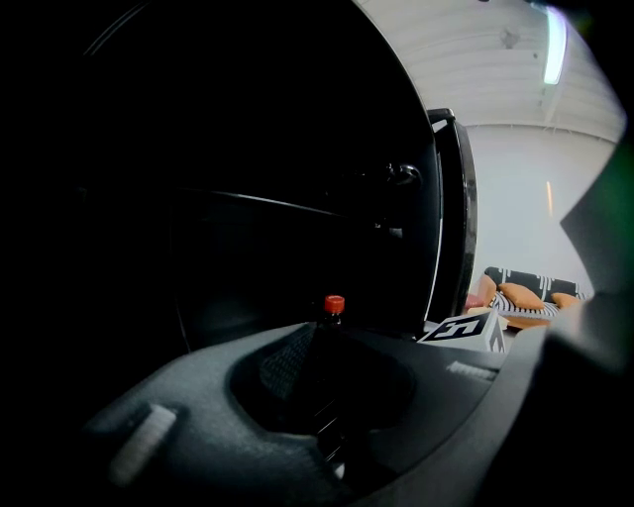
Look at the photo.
Prompt: What depth does the camera see the surface at (427, 168) at in m?
Response: roughly 0.172 metres

Prompt: How far is the surface at (390, 175) from where the picture was taken in m?
Response: roughly 0.177 metres

Prompt: Depth estimate for the surface at (391, 164), please. Use m.
Response: roughly 0.175 metres

Prompt: If I'm looking through this camera, how far away is the surface at (439, 222) in m?
Response: roughly 0.179 metres

Prompt: At what distance from the camera does the surface at (422, 190) appear in m?
Response: roughly 0.183 metres

